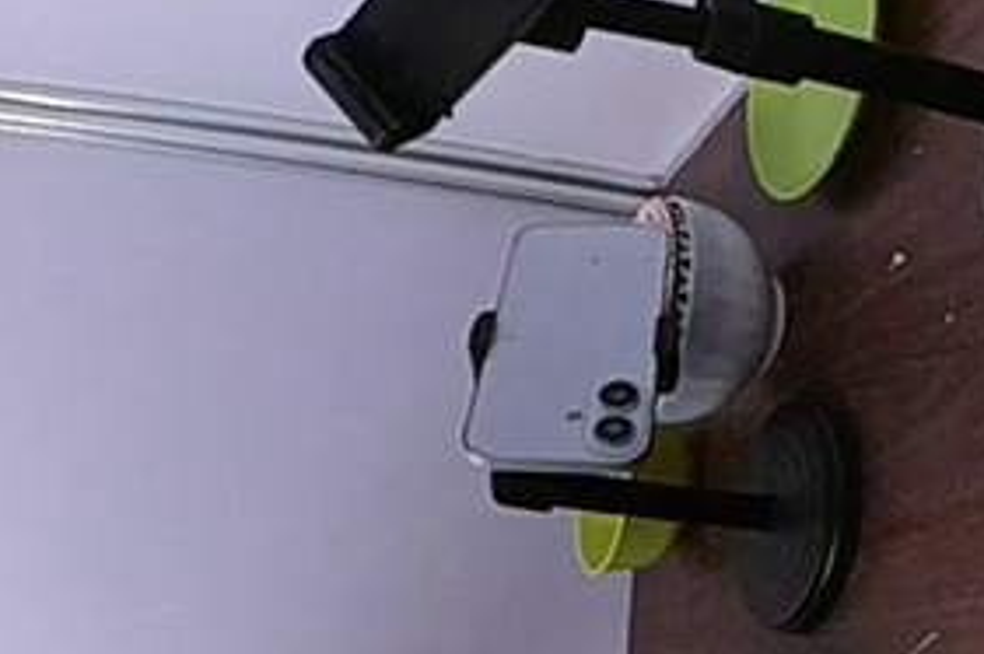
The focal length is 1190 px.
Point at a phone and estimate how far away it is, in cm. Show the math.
Location: (572, 333)
Endpoints: (474, 339), (659, 353)
Span in the image = √((659 - 474)² + (353 - 339)²) = 186 px
Actual span ≈ 7.6 cm
Distance from the camera = focal length × actual span / span in the image = 1190 × 7.6 / 186 = 48.6 cm
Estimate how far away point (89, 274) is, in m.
0.847
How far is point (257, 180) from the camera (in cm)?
89.7
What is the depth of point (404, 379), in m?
0.880
